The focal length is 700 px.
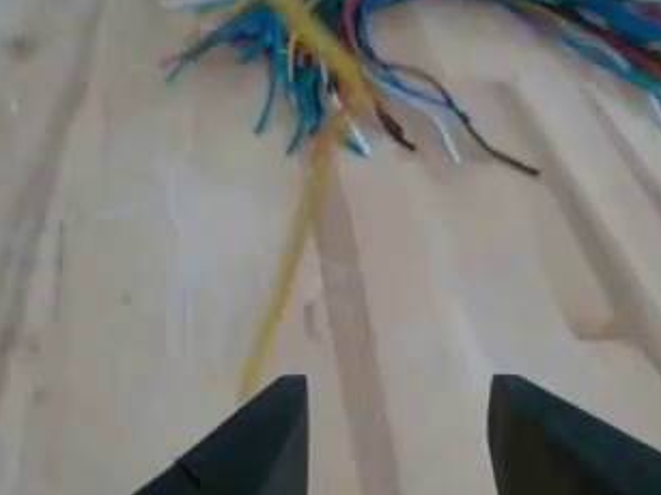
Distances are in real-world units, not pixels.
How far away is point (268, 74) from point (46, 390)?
197 millimetres

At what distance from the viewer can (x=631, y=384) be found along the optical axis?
23.1 centimetres

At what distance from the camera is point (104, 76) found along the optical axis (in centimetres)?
31.4

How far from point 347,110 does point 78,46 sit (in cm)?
12.8

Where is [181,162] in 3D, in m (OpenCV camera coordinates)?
(-0.058, -0.033, 0.278)

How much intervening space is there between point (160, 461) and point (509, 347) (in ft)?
0.395

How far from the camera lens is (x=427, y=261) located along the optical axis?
260 mm

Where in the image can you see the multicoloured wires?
(552, 7)

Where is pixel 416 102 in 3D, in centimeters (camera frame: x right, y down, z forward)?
(4.2, -7.0, 34.1)

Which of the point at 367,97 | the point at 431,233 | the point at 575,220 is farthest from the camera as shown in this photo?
the point at 367,97

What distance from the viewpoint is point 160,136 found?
0.944 feet

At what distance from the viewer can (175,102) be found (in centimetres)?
30.8

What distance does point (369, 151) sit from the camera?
0.306 metres

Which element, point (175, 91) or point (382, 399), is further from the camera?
point (175, 91)

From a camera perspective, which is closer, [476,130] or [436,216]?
[436,216]

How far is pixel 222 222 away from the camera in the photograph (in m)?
0.256

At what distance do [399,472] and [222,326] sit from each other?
0.071 meters

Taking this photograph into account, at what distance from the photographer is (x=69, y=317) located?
211mm
